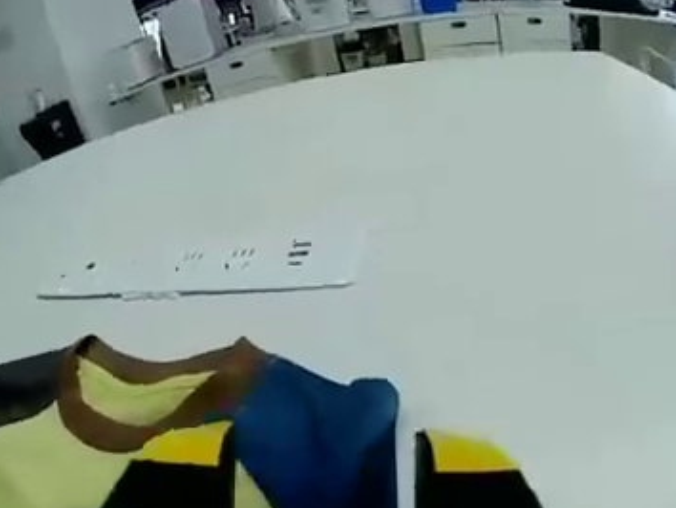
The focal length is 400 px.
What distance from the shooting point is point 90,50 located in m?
2.152

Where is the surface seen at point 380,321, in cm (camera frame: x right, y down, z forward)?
(2.2, 3.5, 20.4)

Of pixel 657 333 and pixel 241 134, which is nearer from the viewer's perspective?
pixel 657 333

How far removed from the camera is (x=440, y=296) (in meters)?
0.208

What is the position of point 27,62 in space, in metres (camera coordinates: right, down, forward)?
(-2.128, -1.325, 1.918)

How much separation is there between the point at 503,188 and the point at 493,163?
1.75 inches

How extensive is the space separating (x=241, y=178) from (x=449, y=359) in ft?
0.994

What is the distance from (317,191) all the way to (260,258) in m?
0.092

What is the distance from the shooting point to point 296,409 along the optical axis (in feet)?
0.533

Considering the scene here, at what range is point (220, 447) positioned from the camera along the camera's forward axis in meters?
0.094

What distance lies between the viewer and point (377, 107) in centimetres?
50.4

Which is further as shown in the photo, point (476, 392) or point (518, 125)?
point (518, 125)

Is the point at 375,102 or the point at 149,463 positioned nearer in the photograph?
the point at 149,463

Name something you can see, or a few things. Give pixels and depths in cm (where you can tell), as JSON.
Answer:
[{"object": "soft short-sleeved garment", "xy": [14, 499]}, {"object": "plain white round tabletop", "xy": [602, 272], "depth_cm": 19.0}]

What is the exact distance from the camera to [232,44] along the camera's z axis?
226.2 cm

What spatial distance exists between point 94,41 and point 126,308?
9.601 feet

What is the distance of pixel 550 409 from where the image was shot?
0.459ft

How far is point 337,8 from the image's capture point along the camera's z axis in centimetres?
180.0
